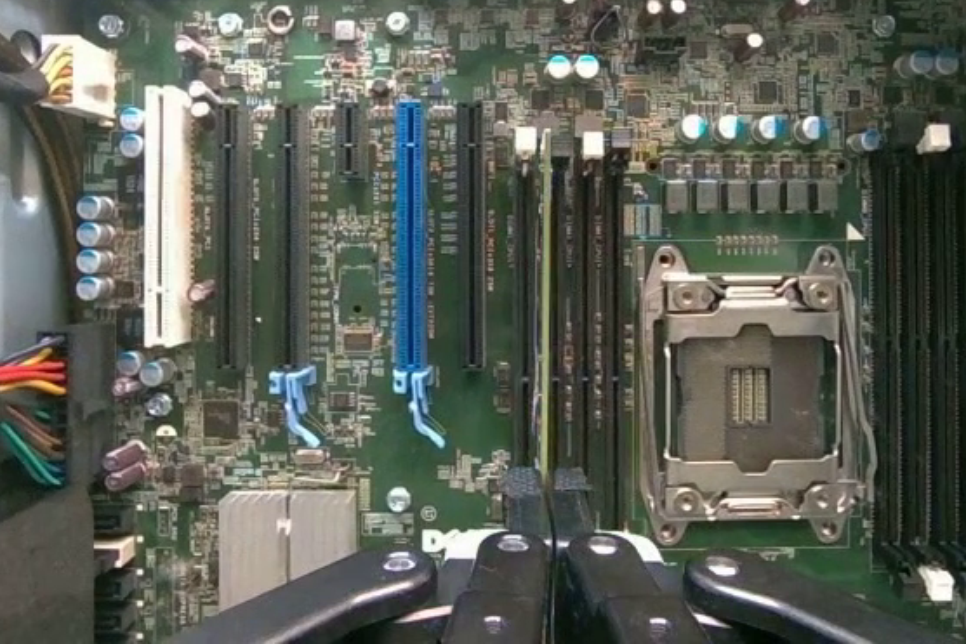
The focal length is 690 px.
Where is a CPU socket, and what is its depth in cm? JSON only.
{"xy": [751, 410], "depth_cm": 23.6}
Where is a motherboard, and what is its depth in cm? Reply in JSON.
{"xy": [659, 240], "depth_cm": 23.9}
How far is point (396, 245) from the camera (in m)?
0.231
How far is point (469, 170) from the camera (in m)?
0.233
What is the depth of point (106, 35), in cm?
23.8
